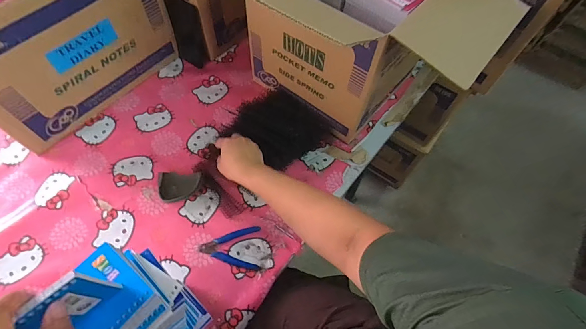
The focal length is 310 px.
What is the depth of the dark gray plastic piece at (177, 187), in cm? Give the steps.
Edges: (158, 182), (201, 182)
Real size parallel to the image plane ~ 9.0 cm
Size in the image = 201 - 158 = 43 px
Distance from the camera = focal length * real size / size in the image = 310 * 9.0 / 43 = 64.9 cm
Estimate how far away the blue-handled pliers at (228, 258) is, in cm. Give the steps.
Edges: (198, 247), (261, 268)
Real size parallel to the image plane ~ 12.7 cm
Size in the image = sqrt((261 - 198)**2 + (268 - 247)**2) = 66 px
Distance from the camera = focal length * real size / size in the image = 310 * 12.7 / 66 = 59.7 cm
